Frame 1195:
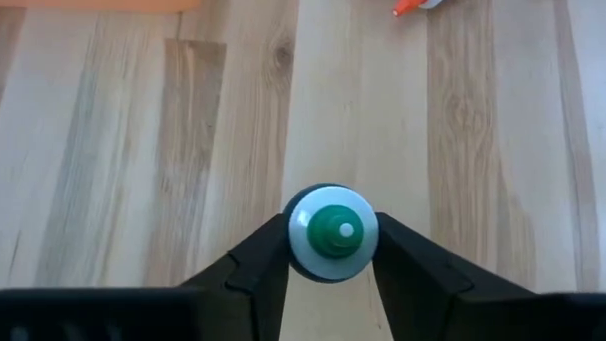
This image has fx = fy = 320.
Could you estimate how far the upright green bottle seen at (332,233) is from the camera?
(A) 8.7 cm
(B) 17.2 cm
(A) 8.7 cm
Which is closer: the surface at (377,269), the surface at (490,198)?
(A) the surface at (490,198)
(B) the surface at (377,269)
(B) the surface at (377,269)
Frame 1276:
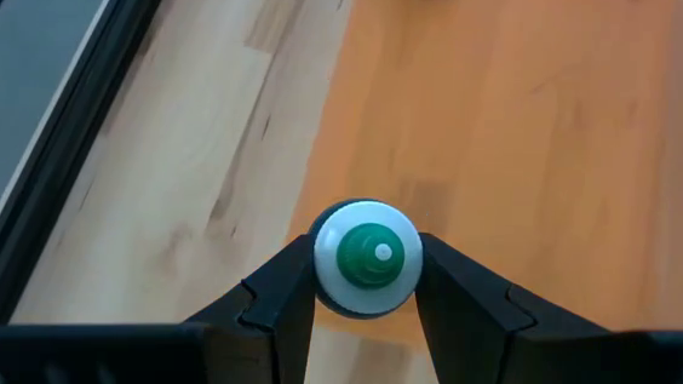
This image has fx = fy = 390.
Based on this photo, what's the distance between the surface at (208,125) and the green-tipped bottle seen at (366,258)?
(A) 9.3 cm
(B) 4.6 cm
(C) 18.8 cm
(C) 18.8 cm
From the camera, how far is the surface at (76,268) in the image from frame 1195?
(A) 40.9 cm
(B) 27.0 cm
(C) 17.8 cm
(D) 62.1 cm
(C) 17.8 cm
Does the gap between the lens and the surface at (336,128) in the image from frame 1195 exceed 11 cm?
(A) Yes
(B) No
(A) Yes
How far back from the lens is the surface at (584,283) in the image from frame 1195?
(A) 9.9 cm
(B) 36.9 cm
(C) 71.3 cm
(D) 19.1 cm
(D) 19.1 cm
